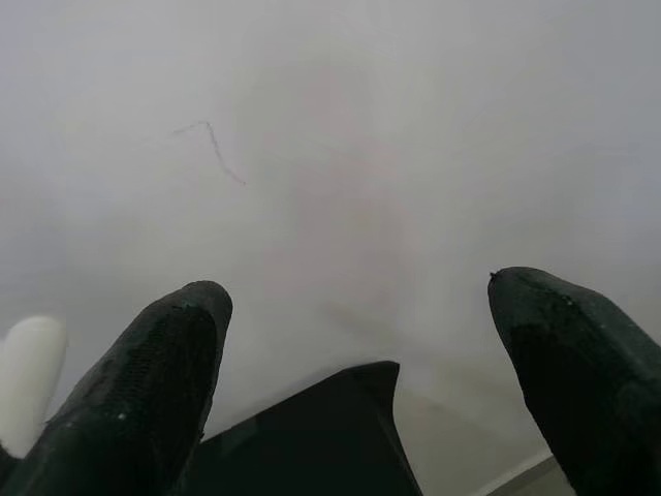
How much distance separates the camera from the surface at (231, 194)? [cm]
28.6 centimeters

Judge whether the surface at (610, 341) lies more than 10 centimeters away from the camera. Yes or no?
No

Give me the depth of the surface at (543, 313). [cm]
7.8 centimeters

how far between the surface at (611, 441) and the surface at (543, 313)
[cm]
2.2 centimeters

